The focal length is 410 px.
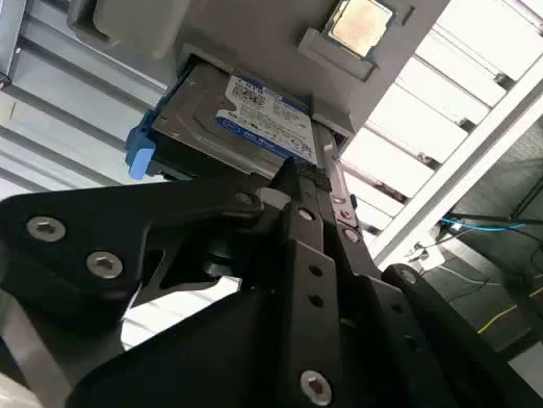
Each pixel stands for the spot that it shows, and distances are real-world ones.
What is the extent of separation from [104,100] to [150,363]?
303mm

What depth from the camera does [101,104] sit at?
32.4 centimetres

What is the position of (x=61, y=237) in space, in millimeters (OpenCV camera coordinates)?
(-38, 6, 74)

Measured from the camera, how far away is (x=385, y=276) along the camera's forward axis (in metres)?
0.12

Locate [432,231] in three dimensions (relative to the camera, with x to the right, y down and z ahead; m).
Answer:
(0.528, 0.091, 1.351)

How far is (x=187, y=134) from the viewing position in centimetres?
17.7

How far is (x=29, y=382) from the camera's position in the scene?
2.74 inches

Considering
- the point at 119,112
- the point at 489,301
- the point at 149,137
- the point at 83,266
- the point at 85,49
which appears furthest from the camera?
the point at 489,301

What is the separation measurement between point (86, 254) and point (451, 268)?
60.68 inches

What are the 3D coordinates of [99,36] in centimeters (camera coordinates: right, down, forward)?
(-10.7, -10.4, 25.6)

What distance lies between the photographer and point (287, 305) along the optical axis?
80 millimetres

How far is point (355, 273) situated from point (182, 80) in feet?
0.55

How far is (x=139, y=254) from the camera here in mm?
78

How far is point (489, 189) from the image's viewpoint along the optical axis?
1286mm

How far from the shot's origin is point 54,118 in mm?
331

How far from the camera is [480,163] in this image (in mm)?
341

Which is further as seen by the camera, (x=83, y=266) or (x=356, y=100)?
(x=356, y=100)

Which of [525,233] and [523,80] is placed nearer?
[523,80]

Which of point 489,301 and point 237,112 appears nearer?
point 237,112

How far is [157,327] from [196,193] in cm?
39.9

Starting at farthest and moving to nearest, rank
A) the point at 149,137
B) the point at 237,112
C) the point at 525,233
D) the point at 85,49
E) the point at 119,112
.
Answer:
the point at 525,233
the point at 119,112
the point at 85,49
the point at 237,112
the point at 149,137

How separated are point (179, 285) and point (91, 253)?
41mm

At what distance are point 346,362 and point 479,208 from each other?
4.600 ft
